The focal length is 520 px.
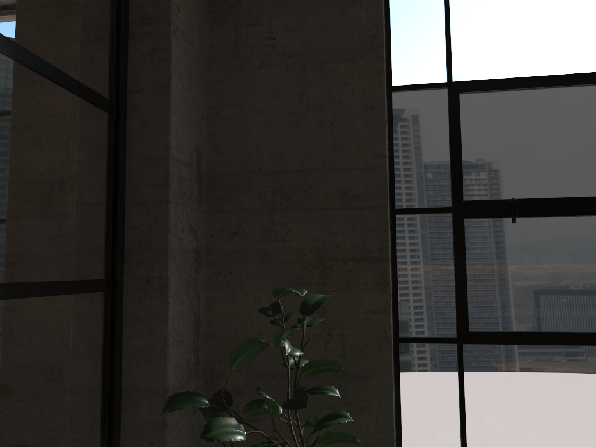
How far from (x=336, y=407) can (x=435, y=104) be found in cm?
156

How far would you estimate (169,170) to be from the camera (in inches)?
87.8

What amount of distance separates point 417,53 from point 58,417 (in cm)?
226

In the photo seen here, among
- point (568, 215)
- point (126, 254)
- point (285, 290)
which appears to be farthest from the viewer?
point (568, 215)

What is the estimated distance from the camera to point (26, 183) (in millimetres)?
1678

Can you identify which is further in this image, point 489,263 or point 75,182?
point 489,263

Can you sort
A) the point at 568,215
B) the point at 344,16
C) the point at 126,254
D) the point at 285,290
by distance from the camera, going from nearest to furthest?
the point at 285,290 → the point at 126,254 → the point at 568,215 → the point at 344,16

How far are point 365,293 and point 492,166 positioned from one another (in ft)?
2.86

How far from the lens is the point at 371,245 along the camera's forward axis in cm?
249

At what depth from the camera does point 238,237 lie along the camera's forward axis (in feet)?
8.55

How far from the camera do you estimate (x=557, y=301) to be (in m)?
2.40

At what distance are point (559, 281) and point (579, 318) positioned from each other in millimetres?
183

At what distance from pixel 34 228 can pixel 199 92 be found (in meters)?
1.19

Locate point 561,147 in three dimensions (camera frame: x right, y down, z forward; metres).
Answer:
(1.25, -0.36, 2.45)

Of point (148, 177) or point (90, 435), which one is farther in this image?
point (148, 177)

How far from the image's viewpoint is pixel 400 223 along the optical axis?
2.55 metres

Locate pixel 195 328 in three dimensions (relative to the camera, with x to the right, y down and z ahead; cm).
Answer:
(-49, 50, 246)

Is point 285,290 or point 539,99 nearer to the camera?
point 285,290

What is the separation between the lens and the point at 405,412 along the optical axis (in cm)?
247

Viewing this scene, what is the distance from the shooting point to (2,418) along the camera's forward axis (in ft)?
5.07

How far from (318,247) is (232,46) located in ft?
3.75

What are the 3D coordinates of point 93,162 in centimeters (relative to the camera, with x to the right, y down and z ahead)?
(-82, -24, 207)

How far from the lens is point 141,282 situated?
2.21 meters
